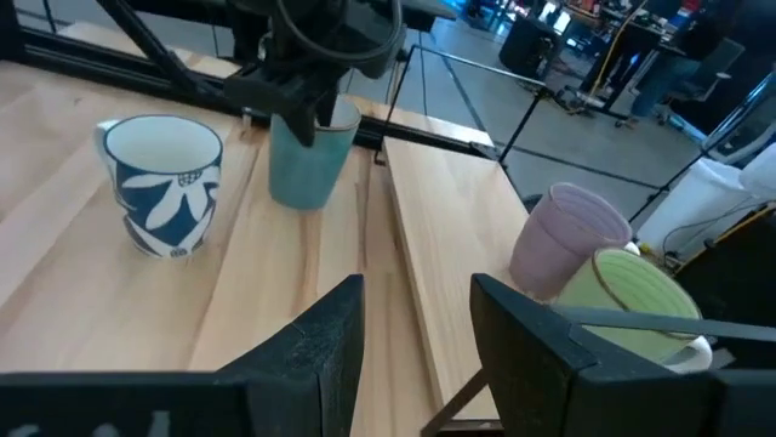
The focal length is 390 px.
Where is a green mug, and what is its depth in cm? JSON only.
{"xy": [634, 289], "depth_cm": 32.0}
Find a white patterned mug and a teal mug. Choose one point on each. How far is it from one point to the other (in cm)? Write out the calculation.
White patterned mug: at (160, 151), depth: about 34.5 cm
Teal mug: at (306, 168), depth: about 42.1 cm
Offset across the image: about 11.4 cm
Depth offset = 42.1 - 34.5 = 7.6 cm
Distance = sqrt(offset across the image^2 + depth offset^2) = sqrt(11.4^2 + 7.6^2) = 13.7 cm
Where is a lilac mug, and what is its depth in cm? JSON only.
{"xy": [575, 225], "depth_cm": 34.8}
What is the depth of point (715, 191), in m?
2.102
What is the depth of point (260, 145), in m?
0.544
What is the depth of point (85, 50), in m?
0.548
